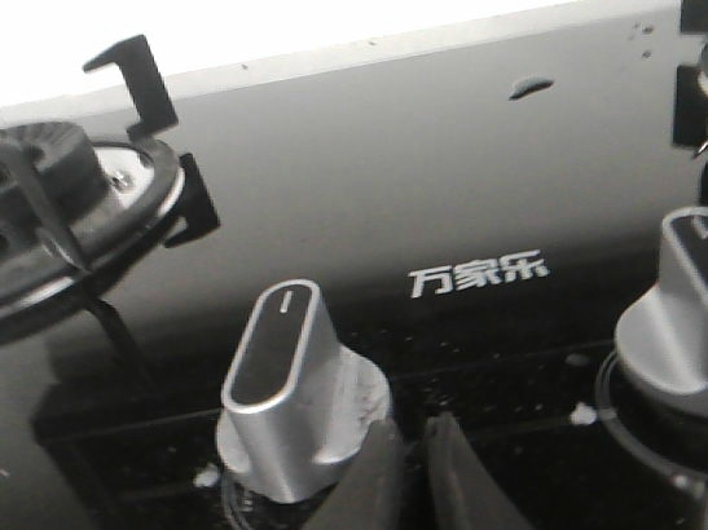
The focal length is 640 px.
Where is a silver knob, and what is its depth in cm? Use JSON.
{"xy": [303, 397], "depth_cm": 13.4}
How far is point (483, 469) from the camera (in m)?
0.08
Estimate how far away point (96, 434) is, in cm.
19.3
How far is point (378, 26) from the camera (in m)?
0.53
